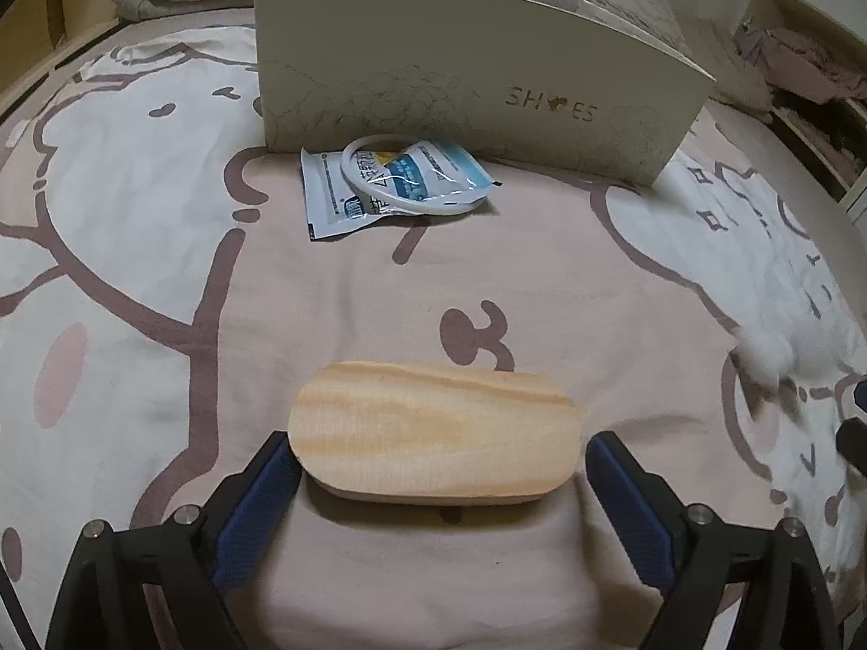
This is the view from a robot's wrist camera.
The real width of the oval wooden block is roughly 4 cm.
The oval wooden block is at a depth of 10 cm.
